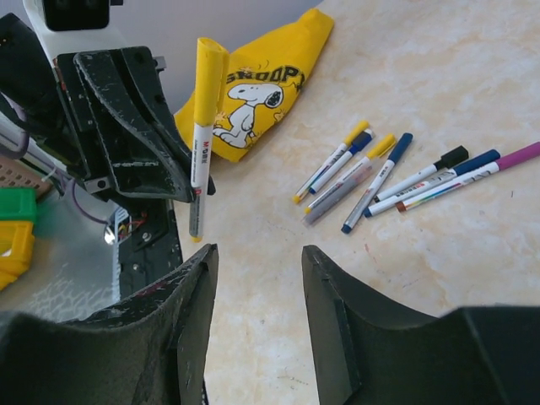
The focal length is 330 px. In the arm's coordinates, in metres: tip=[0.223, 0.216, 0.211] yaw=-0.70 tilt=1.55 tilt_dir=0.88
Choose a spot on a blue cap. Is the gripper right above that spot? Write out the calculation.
Blue cap: at (492, 155)
Where the gripper would land: (368, 355)
Offset right in the picture ≈ 0.157 m
Offset up in the picture ≈ 0.161 m
Picture right, in the arm's axes = (cos(yaw), sin(yaw)) = (cos(-0.70), sin(-0.70)) = (0.765, -0.644)
Picture up, in the arm's axes = (-sin(yaw), cos(yaw)) = (0.644, 0.765)
Move = offset right × picture right + offset up × picture up = 0.157 × (0.765, -0.644) + 0.161 × (0.644, 0.765) = (0.224, 0.022) m
Target = tip + move = (0.223, 0.216) + (0.224, 0.022) = (0.447, 0.238) m
Length of the move = √(0.224² + 0.022²) = 0.225 m
Lined up (within 0.02 m)? 0.225 ≥ 0.02, so no
